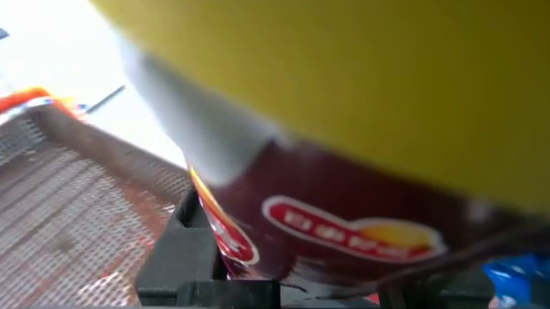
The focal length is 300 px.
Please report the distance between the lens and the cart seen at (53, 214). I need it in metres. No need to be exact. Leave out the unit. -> 0.45
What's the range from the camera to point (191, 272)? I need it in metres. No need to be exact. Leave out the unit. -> 0.07
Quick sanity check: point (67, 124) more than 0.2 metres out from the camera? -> Yep.
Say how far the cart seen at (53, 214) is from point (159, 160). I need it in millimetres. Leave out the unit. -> 190
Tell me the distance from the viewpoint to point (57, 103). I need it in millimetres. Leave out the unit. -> 495
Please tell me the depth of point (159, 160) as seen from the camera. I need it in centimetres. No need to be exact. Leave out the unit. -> 43
